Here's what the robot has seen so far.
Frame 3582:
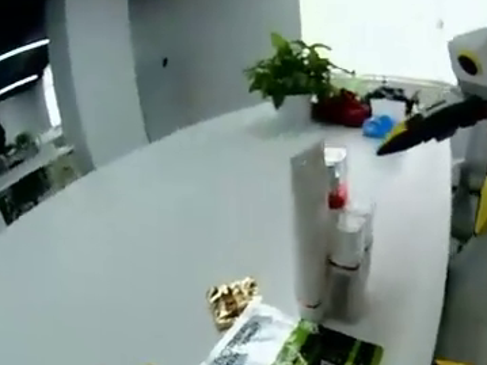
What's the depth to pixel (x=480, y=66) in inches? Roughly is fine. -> 7
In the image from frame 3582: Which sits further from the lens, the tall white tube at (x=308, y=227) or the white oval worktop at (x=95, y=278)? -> white oval worktop
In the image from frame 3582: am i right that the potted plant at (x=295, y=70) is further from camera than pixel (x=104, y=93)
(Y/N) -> N.
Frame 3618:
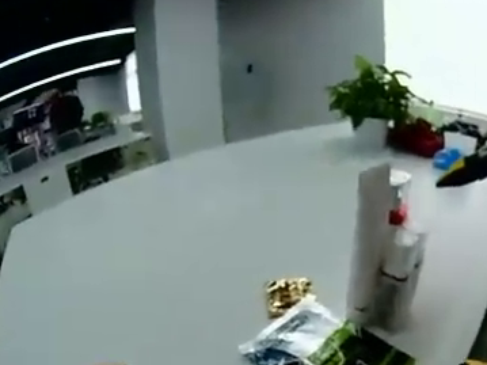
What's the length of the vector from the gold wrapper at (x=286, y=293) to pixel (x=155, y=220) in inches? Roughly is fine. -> 15
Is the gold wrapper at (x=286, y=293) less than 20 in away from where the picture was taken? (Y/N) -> Y.
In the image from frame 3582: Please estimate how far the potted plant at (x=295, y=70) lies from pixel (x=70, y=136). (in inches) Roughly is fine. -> 95
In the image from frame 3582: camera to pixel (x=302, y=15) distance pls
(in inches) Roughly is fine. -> 85
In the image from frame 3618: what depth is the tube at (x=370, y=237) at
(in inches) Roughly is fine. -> 9
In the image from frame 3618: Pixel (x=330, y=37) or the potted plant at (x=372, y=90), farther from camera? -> pixel (x=330, y=37)
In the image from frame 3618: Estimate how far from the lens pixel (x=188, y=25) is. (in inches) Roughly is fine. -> 99
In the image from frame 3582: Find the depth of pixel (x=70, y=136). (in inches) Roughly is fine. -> 99
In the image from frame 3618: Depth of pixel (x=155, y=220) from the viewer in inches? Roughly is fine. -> 25
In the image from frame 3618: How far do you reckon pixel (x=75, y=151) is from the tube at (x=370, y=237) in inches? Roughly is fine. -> 121
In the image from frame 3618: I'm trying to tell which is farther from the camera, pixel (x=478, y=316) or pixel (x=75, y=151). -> pixel (x=75, y=151)
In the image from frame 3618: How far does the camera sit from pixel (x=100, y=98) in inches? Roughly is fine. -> 161
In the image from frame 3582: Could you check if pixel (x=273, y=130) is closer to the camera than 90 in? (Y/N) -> Y.
